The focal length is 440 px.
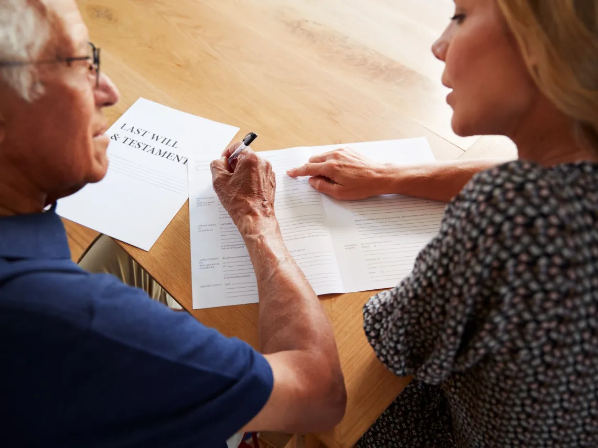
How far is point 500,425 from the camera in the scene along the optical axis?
0.65 meters

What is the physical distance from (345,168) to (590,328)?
0.56m

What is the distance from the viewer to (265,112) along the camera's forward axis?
1.12 metres

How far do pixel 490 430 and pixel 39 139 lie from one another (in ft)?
2.62

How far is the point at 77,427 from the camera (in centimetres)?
53

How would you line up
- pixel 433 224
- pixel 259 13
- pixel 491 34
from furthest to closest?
pixel 259 13, pixel 433 224, pixel 491 34

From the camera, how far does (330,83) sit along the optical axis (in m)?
1.19

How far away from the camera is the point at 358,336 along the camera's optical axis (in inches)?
31.0

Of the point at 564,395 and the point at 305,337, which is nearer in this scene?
the point at 564,395

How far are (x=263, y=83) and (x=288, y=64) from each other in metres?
0.11

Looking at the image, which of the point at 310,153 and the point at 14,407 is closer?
the point at 14,407

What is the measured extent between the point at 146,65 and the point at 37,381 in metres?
0.95

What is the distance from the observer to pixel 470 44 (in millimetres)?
656

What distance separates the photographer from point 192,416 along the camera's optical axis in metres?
0.55

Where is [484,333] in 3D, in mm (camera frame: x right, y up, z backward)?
(230, -136, -549)

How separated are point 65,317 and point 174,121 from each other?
69 cm

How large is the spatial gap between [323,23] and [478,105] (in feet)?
2.72

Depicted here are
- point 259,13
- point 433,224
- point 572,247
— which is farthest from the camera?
point 259,13

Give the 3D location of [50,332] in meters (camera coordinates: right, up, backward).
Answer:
(-0.29, -0.13, -0.52)

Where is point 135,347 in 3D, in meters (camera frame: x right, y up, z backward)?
(-0.20, -0.15, -0.54)

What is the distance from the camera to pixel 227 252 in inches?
34.9

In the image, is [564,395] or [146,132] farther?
[146,132]

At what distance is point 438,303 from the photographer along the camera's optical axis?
1.94 ft
